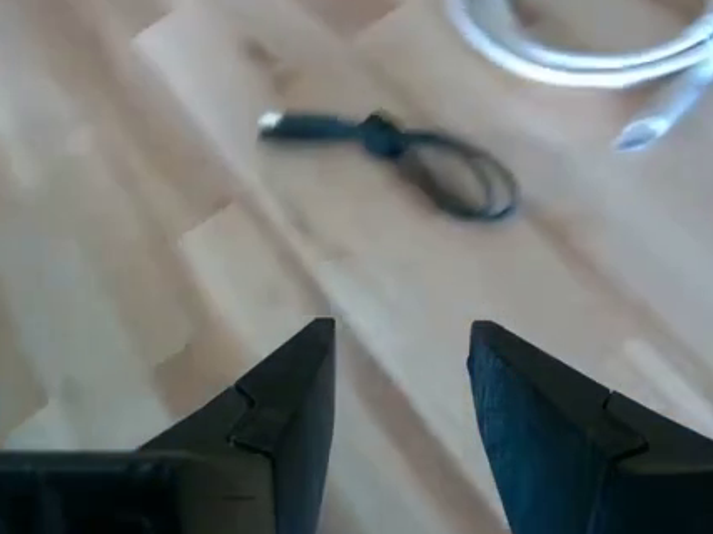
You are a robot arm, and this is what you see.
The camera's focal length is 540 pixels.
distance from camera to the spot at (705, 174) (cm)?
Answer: 23.7 centimetres.
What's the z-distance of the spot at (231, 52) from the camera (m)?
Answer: 0.319 metres.
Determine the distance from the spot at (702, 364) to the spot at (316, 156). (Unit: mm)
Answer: 195 millimetres.
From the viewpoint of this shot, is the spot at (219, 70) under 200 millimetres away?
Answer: Nope.
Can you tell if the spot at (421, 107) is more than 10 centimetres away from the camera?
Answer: Yep.
